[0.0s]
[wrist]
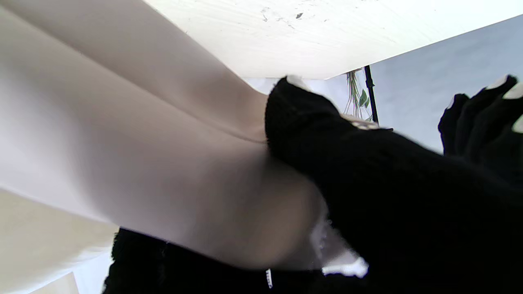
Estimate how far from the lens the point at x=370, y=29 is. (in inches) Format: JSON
{"result_in": 16.9}
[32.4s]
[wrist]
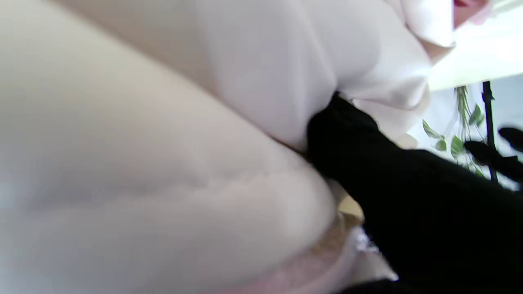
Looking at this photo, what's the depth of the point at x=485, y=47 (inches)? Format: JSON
{"result_in": 11.7}
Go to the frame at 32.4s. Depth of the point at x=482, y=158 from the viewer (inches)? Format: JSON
{"result_in": 8.8}
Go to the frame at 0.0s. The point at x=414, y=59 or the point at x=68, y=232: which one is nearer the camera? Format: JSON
{"result": "point at x=68, y=232"}
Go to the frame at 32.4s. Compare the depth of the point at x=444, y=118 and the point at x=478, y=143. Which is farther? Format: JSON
{"result": "point at x=444, y=118"}
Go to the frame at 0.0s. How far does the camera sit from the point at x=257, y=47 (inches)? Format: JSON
{"result_in": 16.0}
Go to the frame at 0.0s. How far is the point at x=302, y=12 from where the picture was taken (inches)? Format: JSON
{"result_in": 12.5}
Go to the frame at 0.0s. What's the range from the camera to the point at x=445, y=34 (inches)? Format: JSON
{"result_in": 22.3}
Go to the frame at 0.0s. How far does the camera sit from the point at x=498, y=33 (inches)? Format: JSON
{"result_in": 32.0}
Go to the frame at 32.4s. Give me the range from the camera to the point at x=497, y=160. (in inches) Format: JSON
{"result_in": 8.5}
